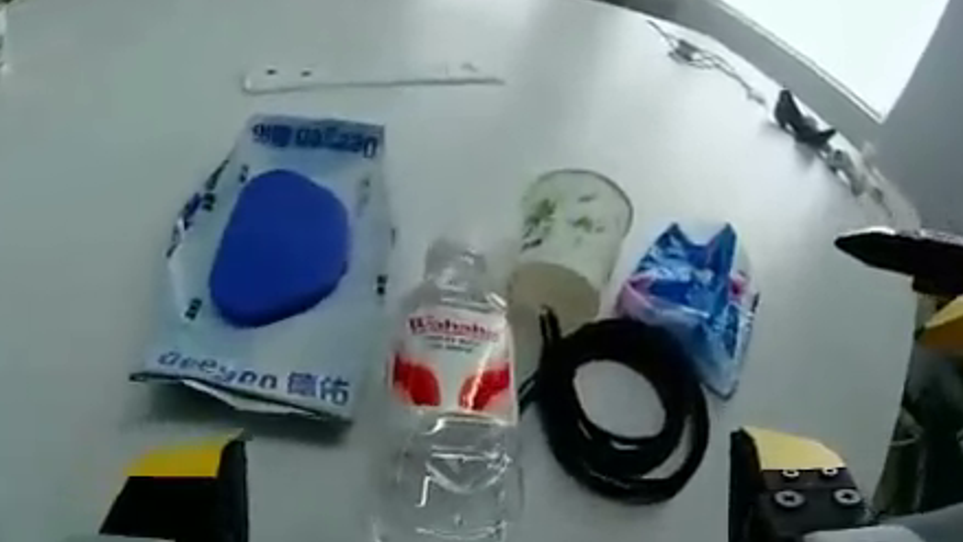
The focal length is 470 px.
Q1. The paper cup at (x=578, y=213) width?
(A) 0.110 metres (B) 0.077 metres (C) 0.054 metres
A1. C

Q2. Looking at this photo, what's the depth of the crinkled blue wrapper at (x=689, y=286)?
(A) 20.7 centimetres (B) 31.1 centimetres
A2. B

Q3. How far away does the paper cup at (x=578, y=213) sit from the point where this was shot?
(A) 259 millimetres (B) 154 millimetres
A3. A

